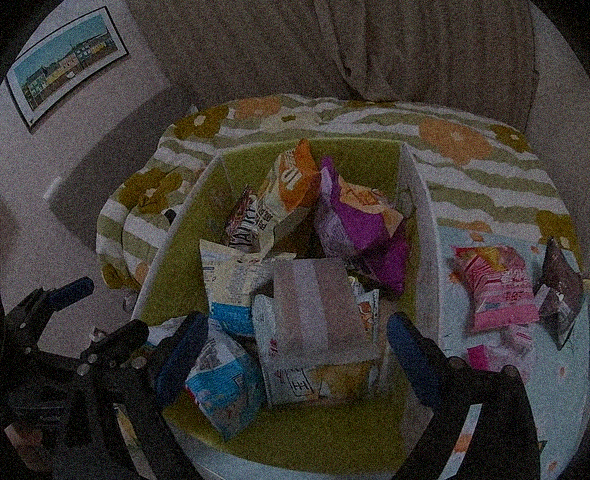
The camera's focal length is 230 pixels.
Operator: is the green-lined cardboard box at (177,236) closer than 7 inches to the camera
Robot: no
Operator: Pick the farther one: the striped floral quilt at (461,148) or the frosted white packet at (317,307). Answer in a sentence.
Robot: The more distant is the striped floral quilt.
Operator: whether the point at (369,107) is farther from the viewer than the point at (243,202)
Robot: yes
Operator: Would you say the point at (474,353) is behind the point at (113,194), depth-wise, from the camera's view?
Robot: no
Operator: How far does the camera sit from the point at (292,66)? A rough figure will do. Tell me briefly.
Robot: Close to 37 inches.
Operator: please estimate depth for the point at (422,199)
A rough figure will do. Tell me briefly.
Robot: About 7 inches.
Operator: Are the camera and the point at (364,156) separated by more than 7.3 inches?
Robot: yes
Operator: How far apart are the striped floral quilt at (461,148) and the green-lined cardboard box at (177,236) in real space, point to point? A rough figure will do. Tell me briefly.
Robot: Estimated: 34 inches.
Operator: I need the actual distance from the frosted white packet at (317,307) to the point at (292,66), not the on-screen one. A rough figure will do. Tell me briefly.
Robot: Around 51 inches.
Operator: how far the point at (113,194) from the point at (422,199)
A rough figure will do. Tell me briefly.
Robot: 39 inches
